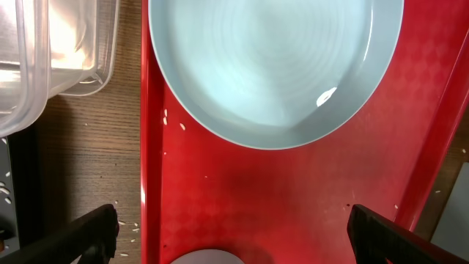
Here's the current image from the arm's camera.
- How much do the fingers need to go left or right to get in line with the plate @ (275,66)? (Unit: centimeters)
- 3.3 cm right.
- Measured only along the gripper's pointing direction, how far away from the fingertips is the plate? (Unit: centimeters)
- ~12.6 cm.
- For the gripper to line up with the plate, what vertical move in the gripper frame is needed? (Unit: centimeters)
- 3.6 cm up.
